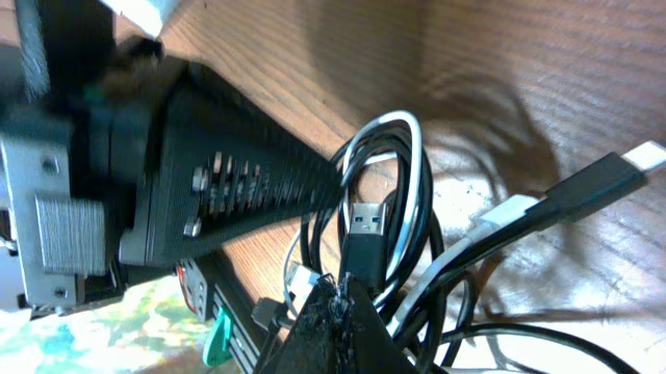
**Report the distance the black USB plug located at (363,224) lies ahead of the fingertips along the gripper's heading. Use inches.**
1.1 in along the approach axis.

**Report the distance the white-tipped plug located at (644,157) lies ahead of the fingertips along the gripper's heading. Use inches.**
1.0 in along the approach axis.

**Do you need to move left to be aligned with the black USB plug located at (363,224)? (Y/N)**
N.

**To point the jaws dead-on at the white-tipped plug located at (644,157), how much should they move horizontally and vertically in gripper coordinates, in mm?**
In the gripper's own frame, pointing the fingers straight at the white-tipped plug located at (644,157) calls for a shift of 95 mm right and 37 mm up.

